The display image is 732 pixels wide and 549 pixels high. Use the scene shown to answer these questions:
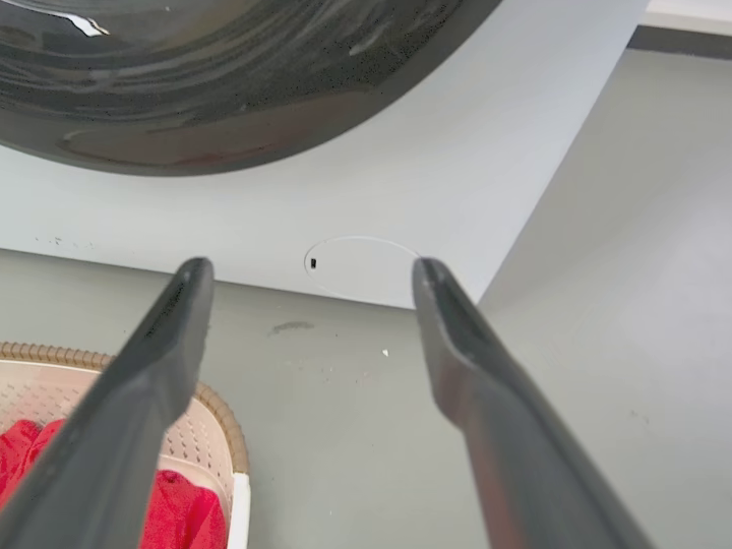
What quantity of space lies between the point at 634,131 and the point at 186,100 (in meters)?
0.713

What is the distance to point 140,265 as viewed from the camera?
51.4 cm

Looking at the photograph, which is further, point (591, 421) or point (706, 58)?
point (706, 58)

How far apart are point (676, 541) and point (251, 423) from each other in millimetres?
379

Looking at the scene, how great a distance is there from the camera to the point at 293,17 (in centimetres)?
23.7

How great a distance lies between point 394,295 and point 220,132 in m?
0.270

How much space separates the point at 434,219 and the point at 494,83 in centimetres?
12.9

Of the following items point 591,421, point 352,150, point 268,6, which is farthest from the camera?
point 591,421

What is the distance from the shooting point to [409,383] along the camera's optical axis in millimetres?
510

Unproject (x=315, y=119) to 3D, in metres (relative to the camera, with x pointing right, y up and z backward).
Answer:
(-0.028, 0.086, -0.270)

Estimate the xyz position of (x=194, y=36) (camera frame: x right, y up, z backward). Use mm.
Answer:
(-93, 130, -256)

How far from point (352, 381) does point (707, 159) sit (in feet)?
2.023

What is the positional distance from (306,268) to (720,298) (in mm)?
478

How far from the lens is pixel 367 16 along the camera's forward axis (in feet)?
0.742

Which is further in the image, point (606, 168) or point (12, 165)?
point (606, 168)

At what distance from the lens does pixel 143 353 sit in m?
0.082

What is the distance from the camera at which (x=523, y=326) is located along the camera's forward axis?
564 mm

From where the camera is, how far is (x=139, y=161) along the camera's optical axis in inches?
12.33

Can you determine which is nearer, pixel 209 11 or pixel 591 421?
pixel 209 11

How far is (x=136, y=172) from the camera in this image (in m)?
0.321

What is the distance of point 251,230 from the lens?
44.0 cm

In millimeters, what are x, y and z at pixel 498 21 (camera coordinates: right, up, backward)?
(69, 133, -264)

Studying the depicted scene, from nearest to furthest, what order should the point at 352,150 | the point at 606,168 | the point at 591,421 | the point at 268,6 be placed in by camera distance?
the point at 268,6 < the point at 352,150 < the point at 591,421 < the point at 606,168
